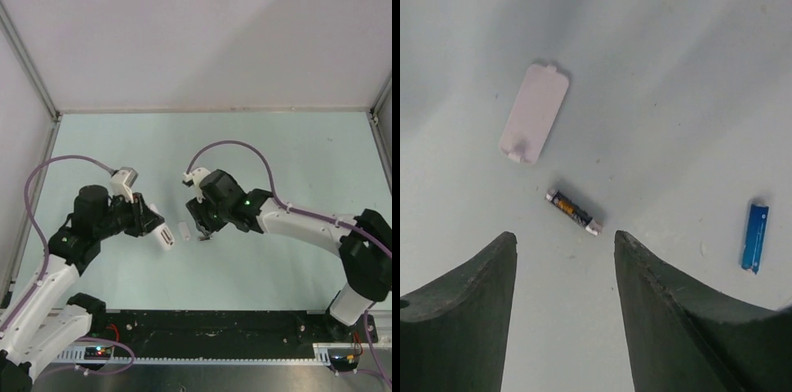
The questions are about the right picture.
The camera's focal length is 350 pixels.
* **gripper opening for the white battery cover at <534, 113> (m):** 0.028
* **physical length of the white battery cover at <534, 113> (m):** 0.064
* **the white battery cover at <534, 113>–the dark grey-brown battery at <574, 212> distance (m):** 0.068
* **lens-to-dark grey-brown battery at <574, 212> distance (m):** 0.225
